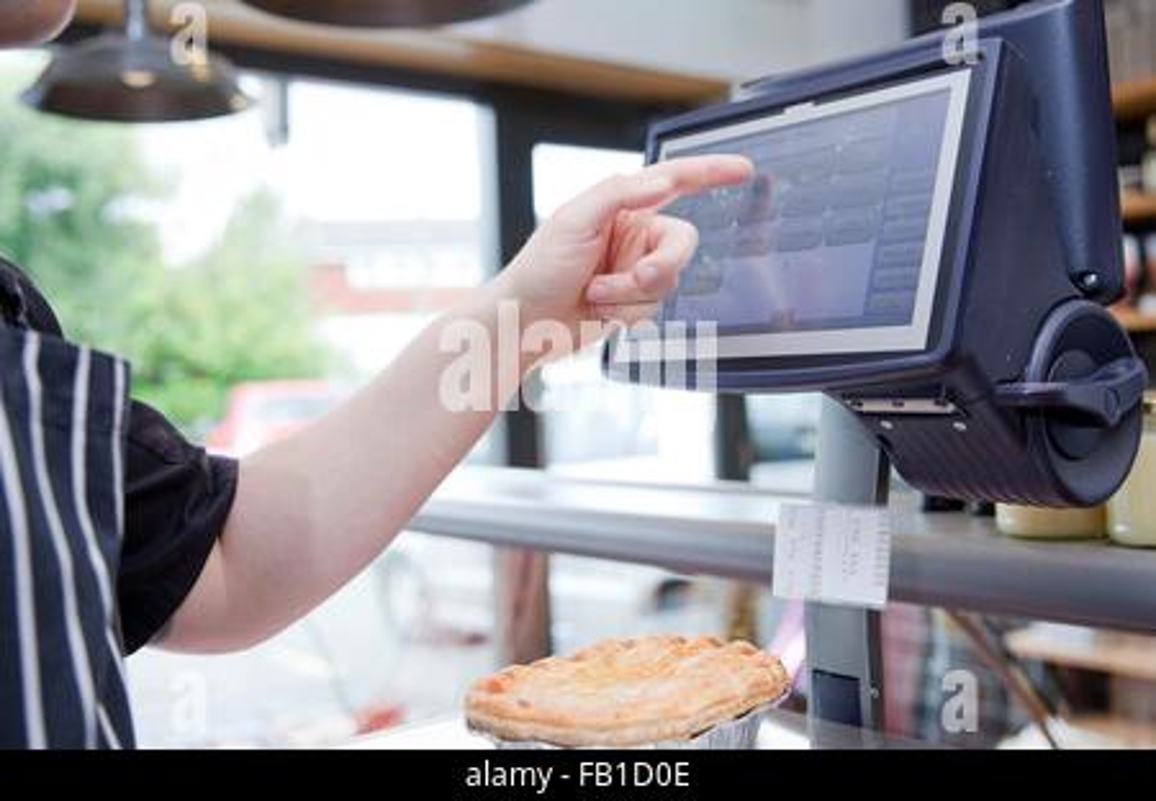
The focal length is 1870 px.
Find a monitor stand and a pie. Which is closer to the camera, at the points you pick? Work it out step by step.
Monitor stand: at (843, 625), depth: about 145.5 cm
Pie: at (628, 691), depth: about 122.3 cm
Depths: 122.3 < 145.5
Closer to the camera: pie
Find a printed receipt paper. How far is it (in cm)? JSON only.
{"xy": [833, 555], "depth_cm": 142.7}
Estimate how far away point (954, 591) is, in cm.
136.6
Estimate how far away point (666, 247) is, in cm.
127.3
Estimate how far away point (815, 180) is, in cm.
132.5
